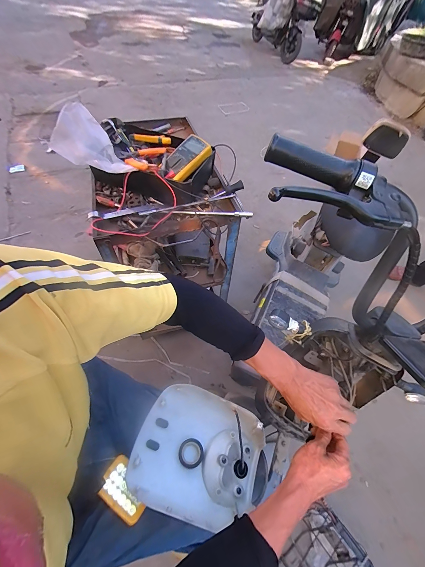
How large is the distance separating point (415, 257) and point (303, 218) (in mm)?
1181

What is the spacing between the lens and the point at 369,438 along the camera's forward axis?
101.3cm

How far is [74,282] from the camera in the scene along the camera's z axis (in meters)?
0.261

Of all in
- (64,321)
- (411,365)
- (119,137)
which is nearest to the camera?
(64,321)

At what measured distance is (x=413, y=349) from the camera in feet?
1.220

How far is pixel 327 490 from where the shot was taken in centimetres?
38.2

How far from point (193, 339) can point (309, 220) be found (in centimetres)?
88.3

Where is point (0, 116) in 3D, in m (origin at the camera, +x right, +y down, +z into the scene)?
(-1.555, -1.229, 1.783)

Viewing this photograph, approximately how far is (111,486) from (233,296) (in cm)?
100.1

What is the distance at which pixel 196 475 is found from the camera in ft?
1.628

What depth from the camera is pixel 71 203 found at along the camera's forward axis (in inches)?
61.51

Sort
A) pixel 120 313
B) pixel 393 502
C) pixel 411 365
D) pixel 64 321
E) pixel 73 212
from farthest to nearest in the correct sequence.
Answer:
pixel 73 212
pixel 393 502
pixel 411 365
pixel 120 313
pixel 64 321

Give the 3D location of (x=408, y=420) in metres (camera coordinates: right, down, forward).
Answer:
(0.819, 0.573, 1.013)

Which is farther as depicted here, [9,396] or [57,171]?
[57,171]

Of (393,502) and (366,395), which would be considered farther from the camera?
(393,502)

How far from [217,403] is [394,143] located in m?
1.183

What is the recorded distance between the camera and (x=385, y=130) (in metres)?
0.962

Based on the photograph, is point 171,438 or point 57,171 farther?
point 57,171

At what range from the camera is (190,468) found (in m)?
0.503

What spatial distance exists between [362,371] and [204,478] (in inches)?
15.02

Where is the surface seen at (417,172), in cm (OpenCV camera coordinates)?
(168.9, -91.5, 200.0)

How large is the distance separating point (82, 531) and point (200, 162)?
85.2 cm

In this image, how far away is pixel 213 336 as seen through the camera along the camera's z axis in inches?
17.57
